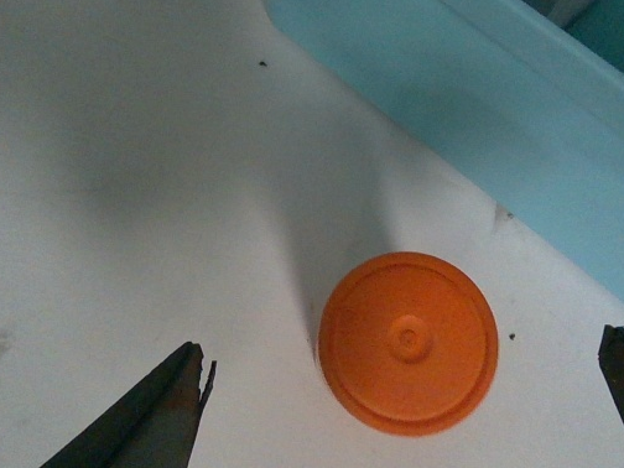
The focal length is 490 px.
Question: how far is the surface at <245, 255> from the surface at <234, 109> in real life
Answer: Approx. 2.7 inches

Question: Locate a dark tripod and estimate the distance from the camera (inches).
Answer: The camera can't see the dark tripod from here.

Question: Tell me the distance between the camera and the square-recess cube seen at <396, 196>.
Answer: No square-recess cube in view, so I can't say.

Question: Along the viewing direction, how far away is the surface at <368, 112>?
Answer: Approx. 9.0 inches

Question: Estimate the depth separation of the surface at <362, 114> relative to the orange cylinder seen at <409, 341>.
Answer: Approx. 4.2 inches

